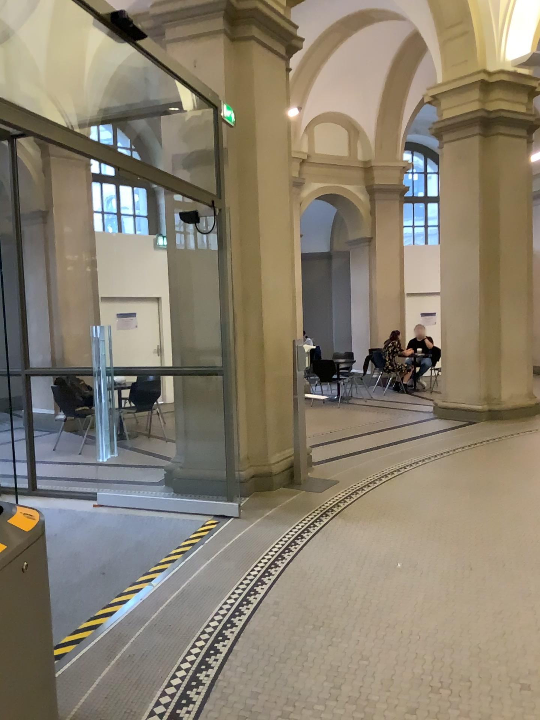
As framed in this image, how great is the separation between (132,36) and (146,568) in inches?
126

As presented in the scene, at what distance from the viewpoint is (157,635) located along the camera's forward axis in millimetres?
2943

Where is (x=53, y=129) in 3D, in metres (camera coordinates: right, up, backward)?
(-1.02, 1.07, -2.81)

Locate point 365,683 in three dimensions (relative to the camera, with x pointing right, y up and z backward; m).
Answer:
(0.40, -1.37, -2.52)

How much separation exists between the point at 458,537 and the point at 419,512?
0.54 metres

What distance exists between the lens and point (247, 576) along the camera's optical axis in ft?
11.7

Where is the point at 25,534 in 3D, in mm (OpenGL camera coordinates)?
(-676, -485, -1645)

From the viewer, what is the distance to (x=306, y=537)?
416 centimetres

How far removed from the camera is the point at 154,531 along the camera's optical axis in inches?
172

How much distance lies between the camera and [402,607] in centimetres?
313

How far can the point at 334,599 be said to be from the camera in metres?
3.25

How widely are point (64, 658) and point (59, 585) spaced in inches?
32.1

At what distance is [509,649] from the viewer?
107 inches

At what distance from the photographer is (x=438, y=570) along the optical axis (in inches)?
140

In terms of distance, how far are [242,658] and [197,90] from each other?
3.82 metres

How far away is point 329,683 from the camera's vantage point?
254 centimetres
